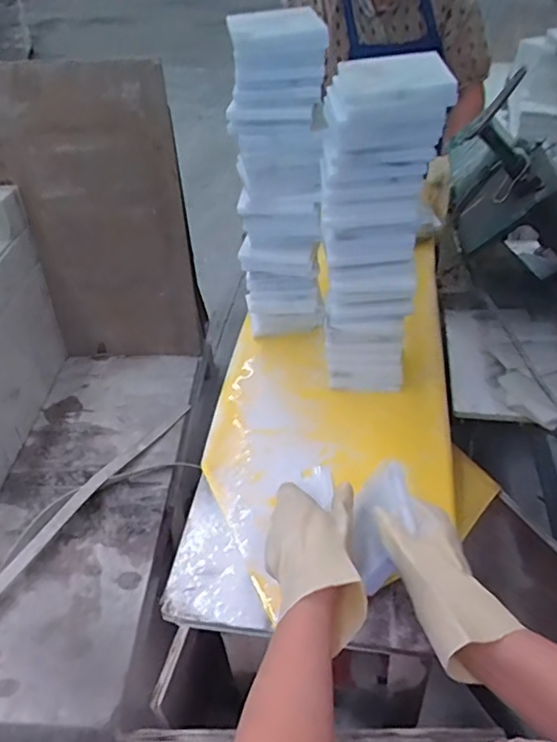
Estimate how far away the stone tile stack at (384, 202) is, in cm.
64.6
